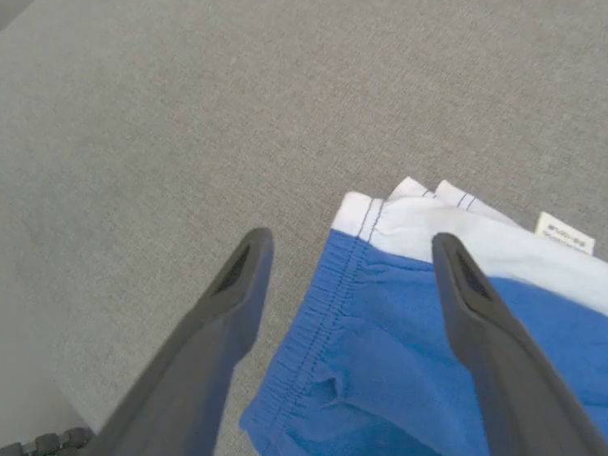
Operator: How much distance separates the camera from the point at (604, 238) in meters? No need to be exact. Reply in plain English.
Robot: The point at (604, 238) lies at roughly 0.19 meters from the camera.
Operator: Say which is more distant from the camera: the point at (183, 223) or the point at (28, 143). Reply in plain English.
Robot: In this photo, of the point at (183, 223) and the point at (28, 143), the more distant one is the point at (28, 143).
Operator: Say how far the point at (183, 223) is from the point at (26, 181). Report lengths in meters. No need to be exact. Reply in plain English.
Robot: As the crow flies, the point at (183, 223) to the point at (26, 181) is 0.15 meters.
Operator: From the camera's viewpoint, is the point at (26, 181) closer in than the point at (65, 341)? (yes/no)
Robot: no
Operator: Give me the direct distance from the point at (65, 341) to the point at (534, 382). Report lengths in meters. No need to be exact. Reply in plain English.
Robot: Taking depth into account, the point at (65, 341) and the point at (534, 382) are 0.29 meters apart.
Operator: Straight-line distance, the point at (604, 238) to the point at (28, 143) in meters? No need to be exact. Reply in plain English.
Robot: The real-world distance between the point at (604, 238) and the point at (28, 143) is approximately 0.40 meters.
Operator: Need the camera-distance difference: the point at (225, 143) minus the point at (534, 382). Report lengths in meters. No need to be exact. Reply in plain English.
Robot: How much farther the point at (225, 143) is than the point at (534, 382) from the camera: 0.21 meters.
